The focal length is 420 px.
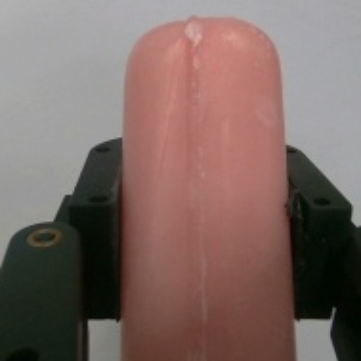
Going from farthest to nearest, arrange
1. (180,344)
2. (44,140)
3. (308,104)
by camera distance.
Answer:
(308,104) → (44,140) → (180,344)

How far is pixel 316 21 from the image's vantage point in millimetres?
227

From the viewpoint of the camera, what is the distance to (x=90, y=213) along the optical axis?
7.8cm

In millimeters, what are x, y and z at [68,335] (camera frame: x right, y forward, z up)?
(-15, 54, -21)

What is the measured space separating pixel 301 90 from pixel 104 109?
9.9 cm

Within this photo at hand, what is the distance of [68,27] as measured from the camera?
208 mm

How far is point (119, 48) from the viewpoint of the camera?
20.8cm

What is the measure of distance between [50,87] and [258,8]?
11.8 centimetres

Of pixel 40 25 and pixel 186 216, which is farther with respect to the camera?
pixel 40 25

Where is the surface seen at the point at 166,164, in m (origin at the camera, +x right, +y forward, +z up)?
(-0.003, 0.077, 0.003)

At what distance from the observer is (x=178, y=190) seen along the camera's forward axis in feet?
0.250

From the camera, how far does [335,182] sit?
198 mm

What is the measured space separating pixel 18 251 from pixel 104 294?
0.020 metres

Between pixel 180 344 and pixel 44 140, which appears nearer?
pixel 180 344

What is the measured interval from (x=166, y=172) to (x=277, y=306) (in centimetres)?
3.1

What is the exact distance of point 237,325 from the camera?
7.1cm

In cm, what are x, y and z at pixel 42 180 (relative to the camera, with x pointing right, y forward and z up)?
(-6.1, 18.2, 0.0)

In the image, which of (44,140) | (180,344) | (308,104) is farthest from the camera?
(308,104)

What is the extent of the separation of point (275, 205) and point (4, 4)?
192 millimetres

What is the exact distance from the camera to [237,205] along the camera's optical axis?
0.076 m

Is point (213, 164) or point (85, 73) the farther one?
point (85, 73)

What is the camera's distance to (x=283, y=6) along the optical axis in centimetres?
22.8
